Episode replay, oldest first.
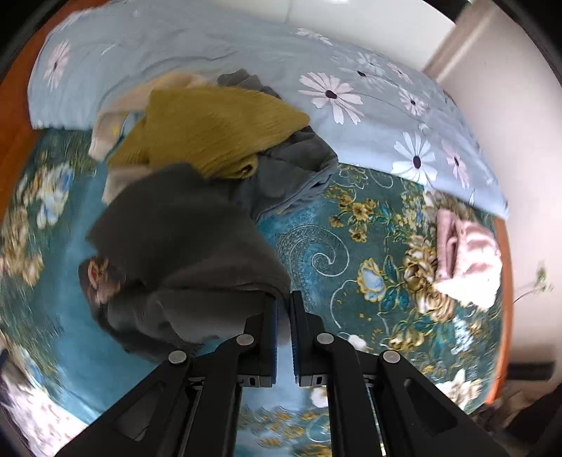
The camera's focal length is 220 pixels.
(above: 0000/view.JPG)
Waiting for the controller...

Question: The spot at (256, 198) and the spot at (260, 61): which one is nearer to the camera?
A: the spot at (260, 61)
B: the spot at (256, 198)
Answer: B

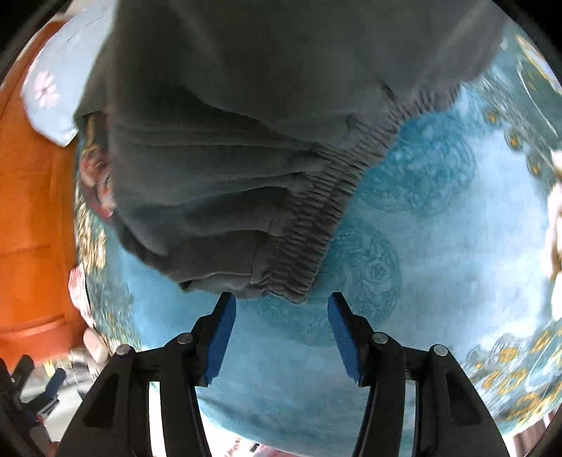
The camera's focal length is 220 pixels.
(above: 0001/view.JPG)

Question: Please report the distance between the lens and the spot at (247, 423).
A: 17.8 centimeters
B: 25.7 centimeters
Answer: B

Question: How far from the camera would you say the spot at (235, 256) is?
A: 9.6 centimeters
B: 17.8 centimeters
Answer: B

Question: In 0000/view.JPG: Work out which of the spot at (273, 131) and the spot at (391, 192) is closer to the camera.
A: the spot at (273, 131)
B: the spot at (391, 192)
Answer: A

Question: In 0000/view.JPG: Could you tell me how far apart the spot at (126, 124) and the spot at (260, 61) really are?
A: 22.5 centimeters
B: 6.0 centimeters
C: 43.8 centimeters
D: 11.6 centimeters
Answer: C

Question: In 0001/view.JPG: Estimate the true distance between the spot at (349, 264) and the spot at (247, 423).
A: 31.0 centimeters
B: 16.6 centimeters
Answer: A

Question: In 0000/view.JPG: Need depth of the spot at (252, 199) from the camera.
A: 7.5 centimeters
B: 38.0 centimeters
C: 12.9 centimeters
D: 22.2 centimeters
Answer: B

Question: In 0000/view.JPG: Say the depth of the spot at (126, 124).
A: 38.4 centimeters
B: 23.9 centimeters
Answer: A

